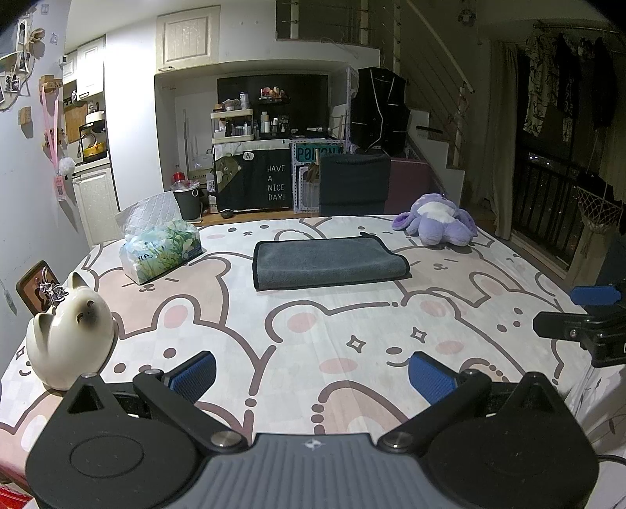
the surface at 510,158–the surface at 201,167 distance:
307.8 cm
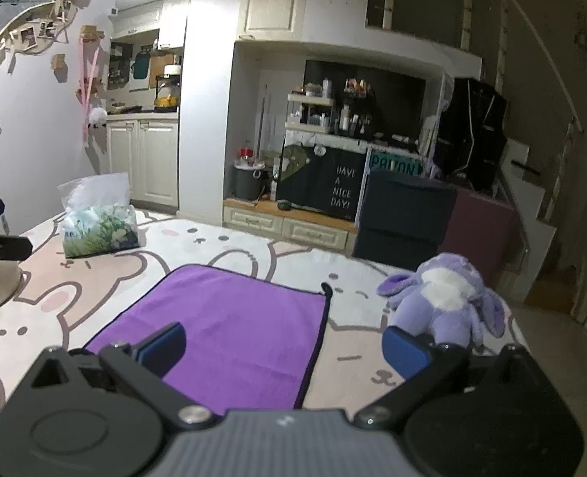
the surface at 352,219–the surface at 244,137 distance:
110.1 cm
